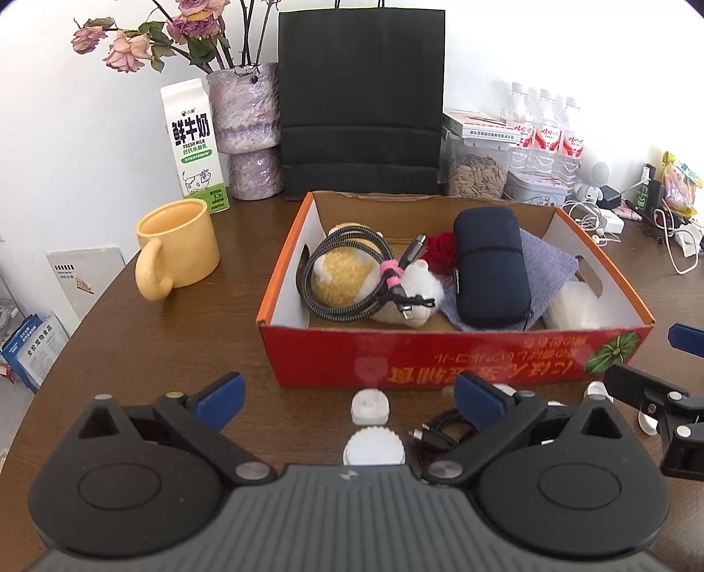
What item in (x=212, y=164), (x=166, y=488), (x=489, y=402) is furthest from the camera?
(x=212, y=164)

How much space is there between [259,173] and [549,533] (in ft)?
1.897

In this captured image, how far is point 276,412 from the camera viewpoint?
9.22 inches

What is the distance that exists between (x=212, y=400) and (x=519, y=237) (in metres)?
0.314

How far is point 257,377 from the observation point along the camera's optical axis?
0.855 feet

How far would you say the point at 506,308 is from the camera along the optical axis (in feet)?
0.866

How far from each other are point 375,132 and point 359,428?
1.388ft

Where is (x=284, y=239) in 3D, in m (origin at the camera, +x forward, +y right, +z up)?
(0.438, -0.090, 0.075)

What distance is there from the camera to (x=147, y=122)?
548mm

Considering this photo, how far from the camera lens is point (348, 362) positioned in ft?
0.732

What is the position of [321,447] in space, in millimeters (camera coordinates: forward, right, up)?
(212, -20, -107)

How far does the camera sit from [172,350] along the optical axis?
282mm

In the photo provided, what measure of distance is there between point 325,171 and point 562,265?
384 mm

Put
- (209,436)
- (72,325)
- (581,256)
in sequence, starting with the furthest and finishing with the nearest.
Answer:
(72,325) > (581,256) > (209,436)

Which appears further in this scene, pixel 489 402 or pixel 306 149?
pixel 306 149

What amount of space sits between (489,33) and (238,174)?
529 millimetres

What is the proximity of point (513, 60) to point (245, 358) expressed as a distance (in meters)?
0.650

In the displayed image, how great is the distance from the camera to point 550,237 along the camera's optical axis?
0.375 metres

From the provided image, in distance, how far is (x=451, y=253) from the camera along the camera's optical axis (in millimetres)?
347

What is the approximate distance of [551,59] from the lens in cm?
41.8

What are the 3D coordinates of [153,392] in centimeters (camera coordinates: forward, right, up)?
(24.3, -17.3, -8.6)

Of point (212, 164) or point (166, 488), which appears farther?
point (212, 164)
